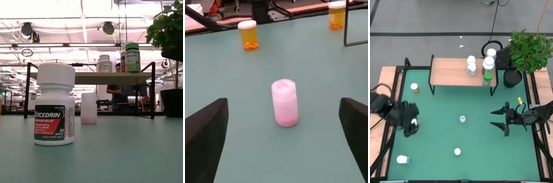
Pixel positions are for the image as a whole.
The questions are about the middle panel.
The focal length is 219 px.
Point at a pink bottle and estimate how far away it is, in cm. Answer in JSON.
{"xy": [285, 102], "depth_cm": 28.5}
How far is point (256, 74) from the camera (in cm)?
44.1
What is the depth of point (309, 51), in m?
0.499
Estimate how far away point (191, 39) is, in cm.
66.9
